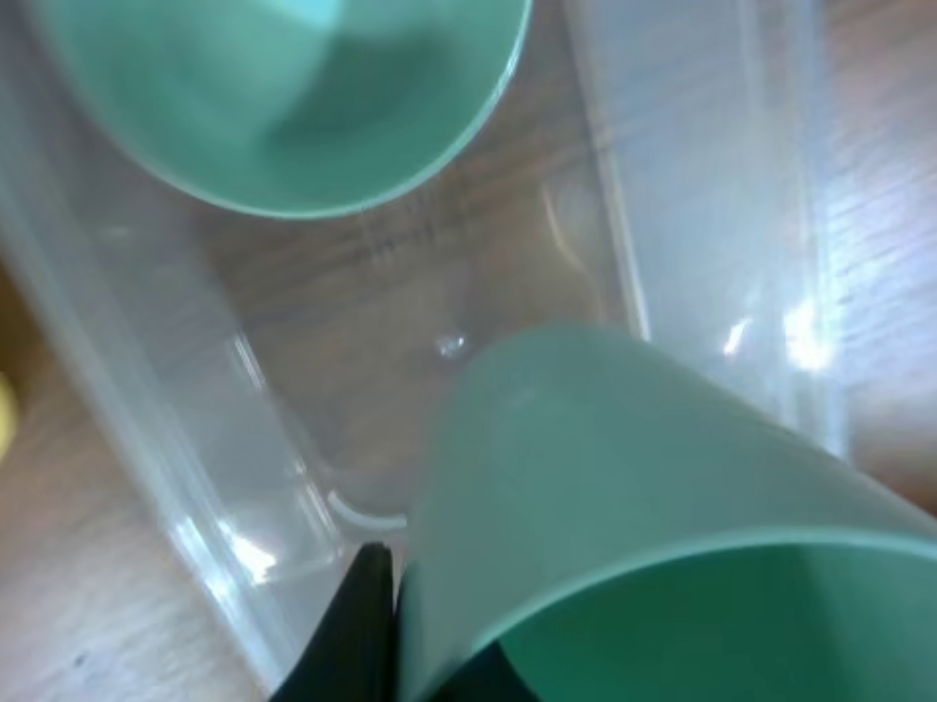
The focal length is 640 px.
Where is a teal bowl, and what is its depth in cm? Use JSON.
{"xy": [293, 103], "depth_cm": 20.2}
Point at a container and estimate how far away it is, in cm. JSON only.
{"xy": [266, 341], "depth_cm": 25.5}
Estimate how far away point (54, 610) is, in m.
0.288
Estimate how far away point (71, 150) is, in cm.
22.2
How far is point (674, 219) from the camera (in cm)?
25.6
